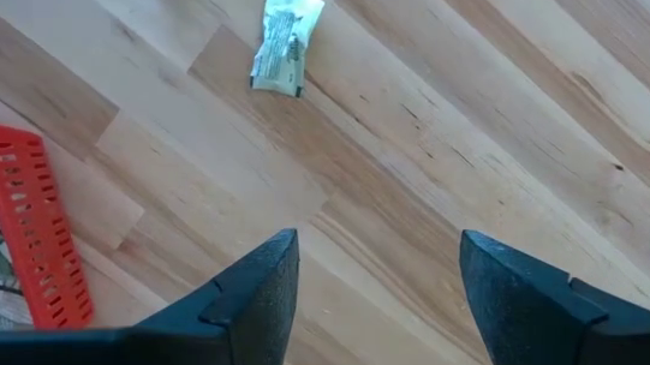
To get the tool pointing straight at the stray sachet at (291,9), which way do I go and by how much in metres? Leave out the unit. Use signs: + is right and down. Answer: (-0.045, -0.069)
What's the approach distance from the fingertips to the stray sachet at (291,9) in metres? Leave out the unit. Answer: 0.163
Which way should the end effector shift to line up with the red basket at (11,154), left or right? Answer: left
Forward gap along the gripper's pointing direction between gripper tips and the red basket in metres? Leave out the unit. Answer: 0.110
